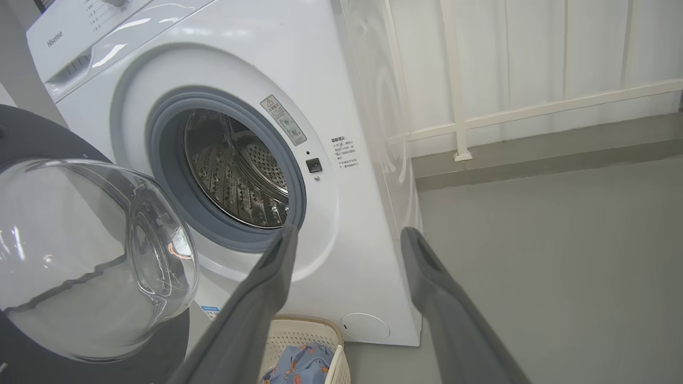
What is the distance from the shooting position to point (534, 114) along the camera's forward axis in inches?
36.76

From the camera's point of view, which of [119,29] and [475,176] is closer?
[119,29]

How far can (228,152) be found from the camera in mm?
760

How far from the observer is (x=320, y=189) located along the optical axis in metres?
0.43

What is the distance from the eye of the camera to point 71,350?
0.912 ft

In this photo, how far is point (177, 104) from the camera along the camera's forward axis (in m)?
0.42

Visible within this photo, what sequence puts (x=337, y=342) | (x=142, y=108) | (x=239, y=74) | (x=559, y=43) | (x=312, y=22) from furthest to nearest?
(x=559, y=43) → (x=337, y=342) → (x=142, y=108) → (x=239, y=74) → (x=312, y=22)

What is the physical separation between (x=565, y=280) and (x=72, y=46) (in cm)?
108.2

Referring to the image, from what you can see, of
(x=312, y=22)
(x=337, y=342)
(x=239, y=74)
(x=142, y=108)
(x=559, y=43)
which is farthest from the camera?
(x=559, y=43)

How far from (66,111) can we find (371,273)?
66.1cm

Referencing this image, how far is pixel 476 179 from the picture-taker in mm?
1008

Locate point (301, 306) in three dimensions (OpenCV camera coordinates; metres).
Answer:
(-0.081, 0.245, 0.572)

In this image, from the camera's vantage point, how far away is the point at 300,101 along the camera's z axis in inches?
13.64

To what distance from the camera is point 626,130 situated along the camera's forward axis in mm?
887

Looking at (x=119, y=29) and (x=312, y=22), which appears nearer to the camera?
(x=312, y=22)

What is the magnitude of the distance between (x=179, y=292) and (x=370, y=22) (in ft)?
1.68

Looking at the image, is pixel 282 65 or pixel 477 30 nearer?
pixel 282 65

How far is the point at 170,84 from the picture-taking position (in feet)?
1.32

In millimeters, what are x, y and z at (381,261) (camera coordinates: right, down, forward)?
(72, 114, 444)

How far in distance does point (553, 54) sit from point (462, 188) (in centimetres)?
54.6

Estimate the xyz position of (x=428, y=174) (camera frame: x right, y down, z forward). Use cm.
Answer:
(36.6, -8.0, 106.3)

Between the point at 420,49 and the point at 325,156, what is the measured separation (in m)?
0.79

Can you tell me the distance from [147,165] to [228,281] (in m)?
0.30
